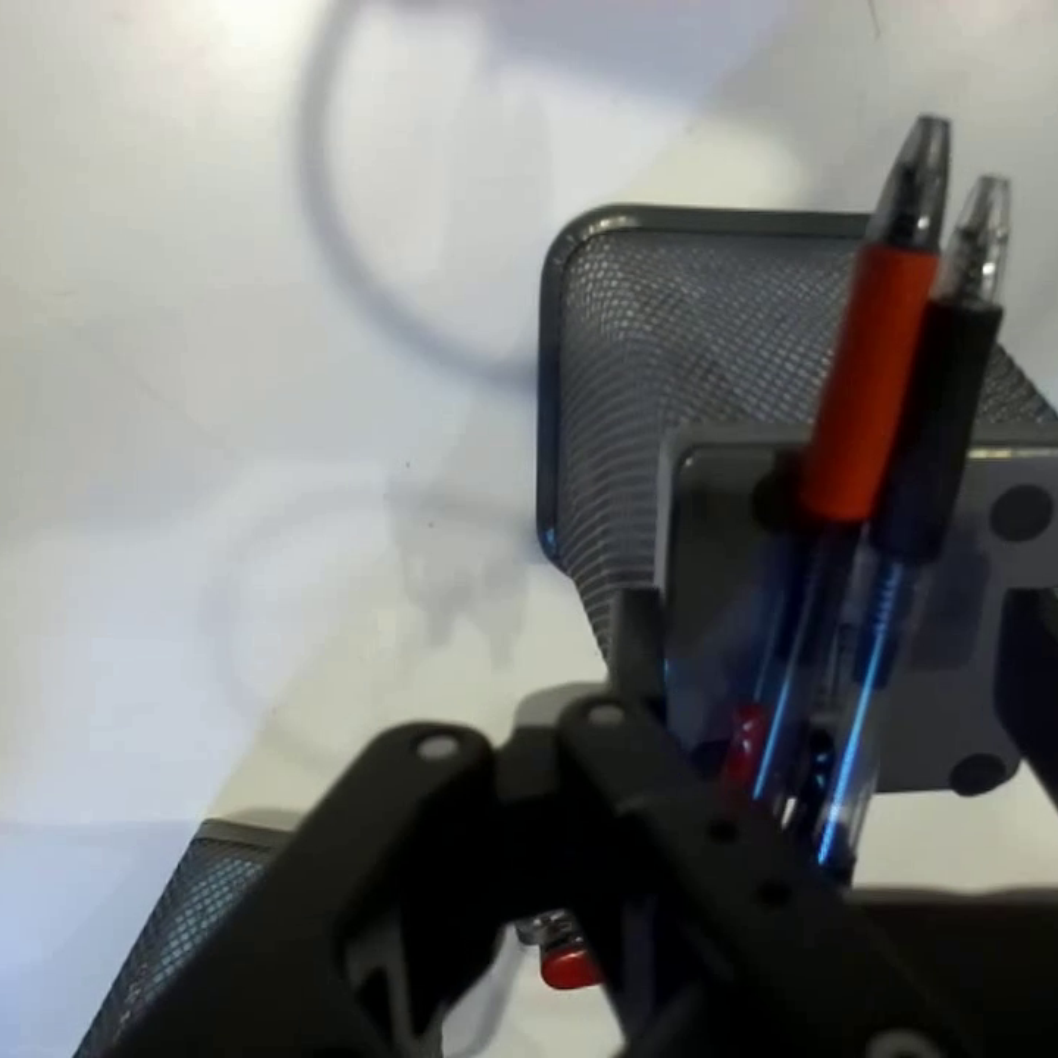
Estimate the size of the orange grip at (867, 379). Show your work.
Physical size ≈ 3.8 cm
Opposite edges: (830, 519), (902, 251)
Size in pixels = √((902 - 830)² + (519 - 251)²) = 278 px
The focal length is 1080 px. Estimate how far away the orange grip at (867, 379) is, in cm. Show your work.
Depth = focal length · physical size / size in pixels = 1080 · 3.8 / 278 = 14.8 cm
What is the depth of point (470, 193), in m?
0.24
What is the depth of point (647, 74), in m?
0.23
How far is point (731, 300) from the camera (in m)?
0.21
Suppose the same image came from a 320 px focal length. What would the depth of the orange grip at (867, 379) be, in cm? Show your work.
Depth = focal length · physical size / size in pixels = 320 · 3.8 / 278 = 4.4 cm
